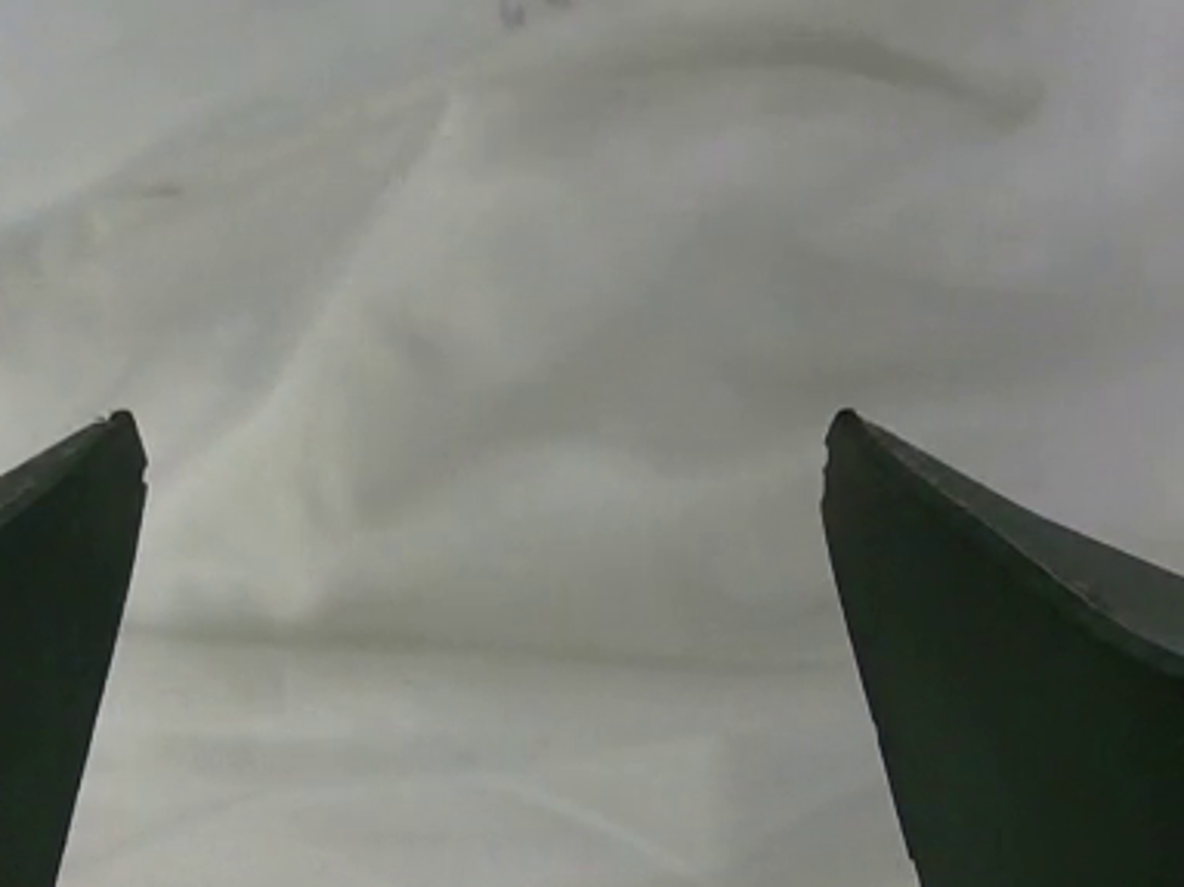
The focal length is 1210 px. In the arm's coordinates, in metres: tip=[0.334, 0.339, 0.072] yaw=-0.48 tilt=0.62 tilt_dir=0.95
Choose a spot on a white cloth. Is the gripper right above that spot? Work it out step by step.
White cloth: pixel (1089, 183)
Spot straight below the gripper: (449, 322)
Offset right in the picture ≈ 0.112 m
Offset up in the picture ≈ 0.021 m
Picture right, in the arm's axes = (cos(yaw), sin(yaw)) = (cos(-0.48), sin(-0.48)) = (0.887, -0.462)
Picture up, in the arm's axes = (-sin(yaw), cos(yaw)) = (0.462, 0.887)
Move = offset right × picture right + offset up × picture up = 0.112 × (0.887, -0.462) + 0.021 × (0.462, 0.887) = (0.109, -0.033) m
Target = tip + move = (0.334, 0.339) + (0.109, -0.033) = (0.443, 0.306) m
Distance to move = √(0.109² + (-0.033)²) = 0.114 m
Lined up (within 0.02 m)? 0.114 ≥ 0.02, so no
